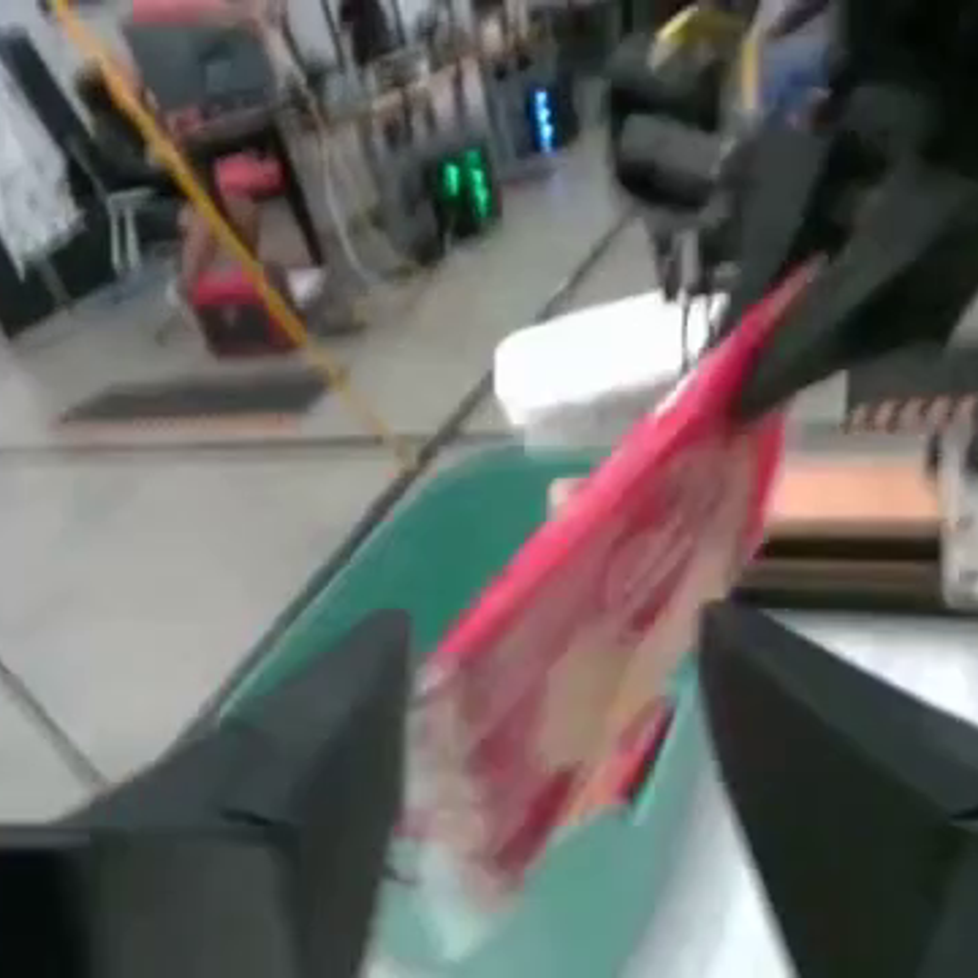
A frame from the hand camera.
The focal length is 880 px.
In gripper-forward terms, how far away is the teal basket @ (x=569, y=933) from the tips? Use cm.
15.9cm
distance left right from fingers to the teal basket @ (x=569, y=933)? Use cm.
2.0cm right
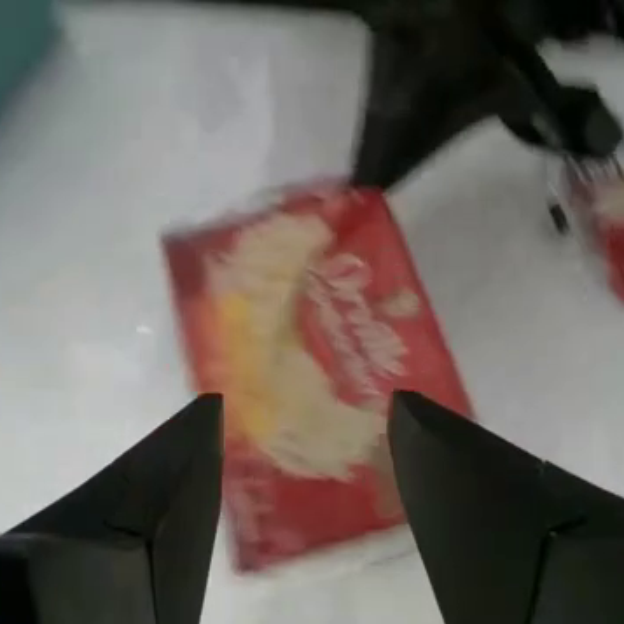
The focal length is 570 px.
In gripper-forward terms, how far away is the popcorn bag @ (x=310, y=325) from the tips? Use cm.
9.8cm
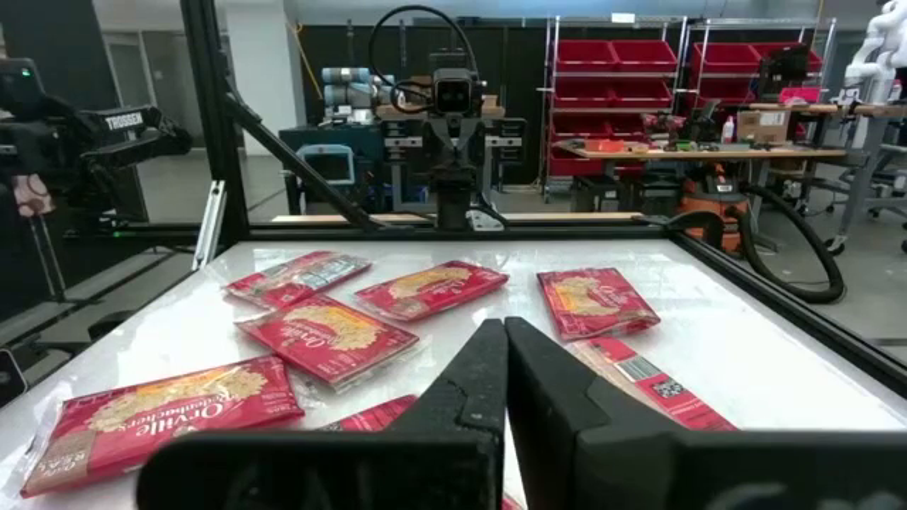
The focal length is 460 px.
In gripper-forward terms, how far away is the red popcorn bag @ (x=420, y=295) from the tips? Use cm.
37.4cm
